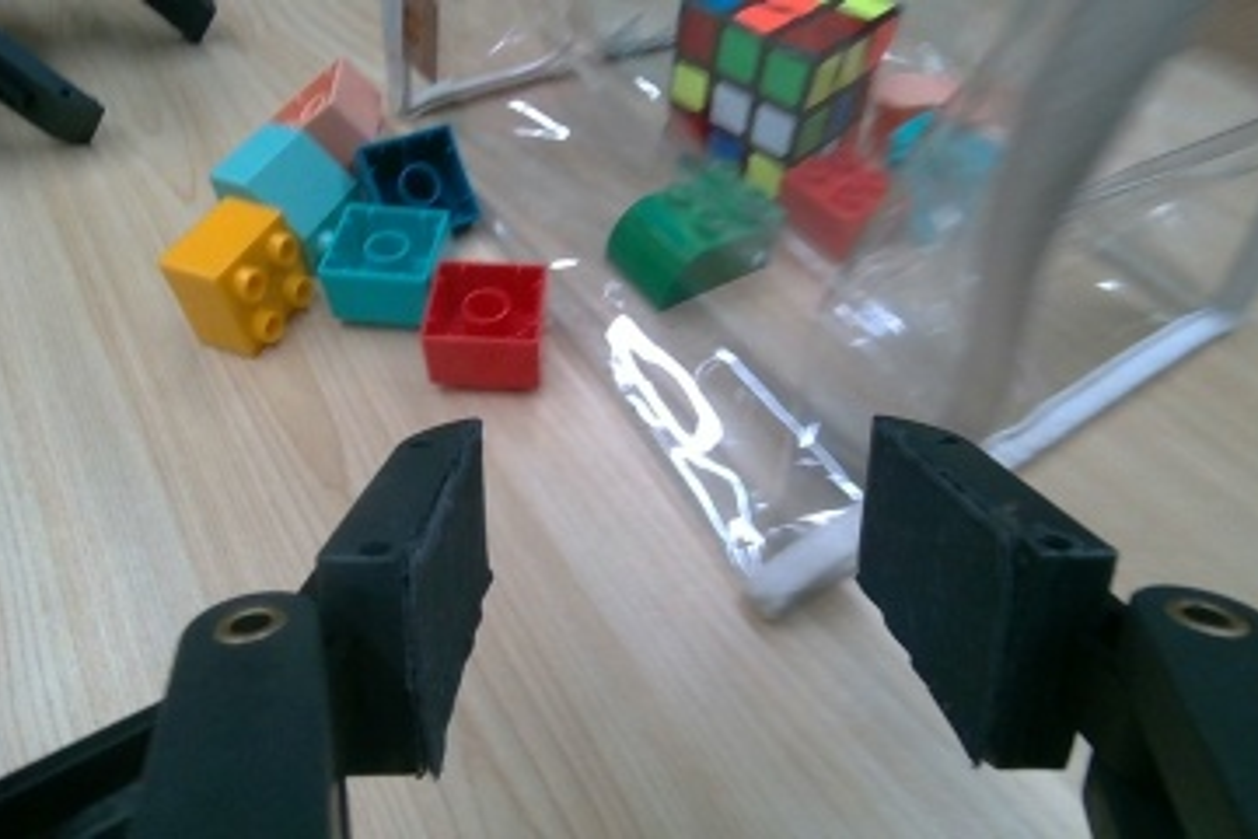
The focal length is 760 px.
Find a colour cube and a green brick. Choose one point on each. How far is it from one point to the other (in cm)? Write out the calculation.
Colour cube: at (770, 68), depth ≈ 24.4 cm
Green brick: at (686, 239), depth ≈ 23.6 cm
Gap in the image plane ≈ 6.4 cm
Depth gap = 24.4 − 23.6 = 0.8 cm
Straight-line distance = √(gap in the image plane² + depth gap²) = √(6.4² + 0.8²) = 6.4 cm
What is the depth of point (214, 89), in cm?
31.3
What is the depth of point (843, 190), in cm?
25.2
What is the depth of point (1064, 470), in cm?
21.2
